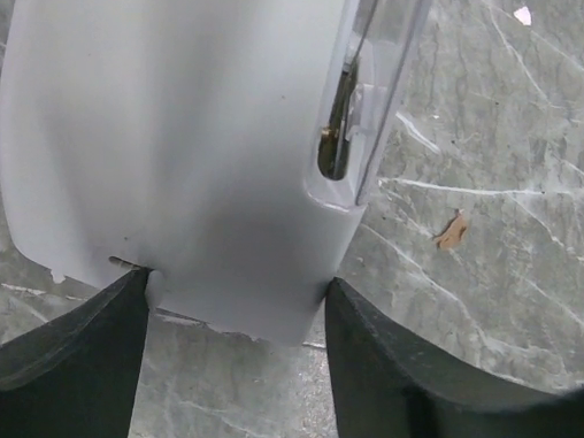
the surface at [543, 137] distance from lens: 24.3 cm.
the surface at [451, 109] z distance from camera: 23.5 cm.
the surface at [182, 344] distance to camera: 20.4 cm.
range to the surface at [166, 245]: 13.5 cm.
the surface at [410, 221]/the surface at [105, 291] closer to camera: The surface at [105, 291].
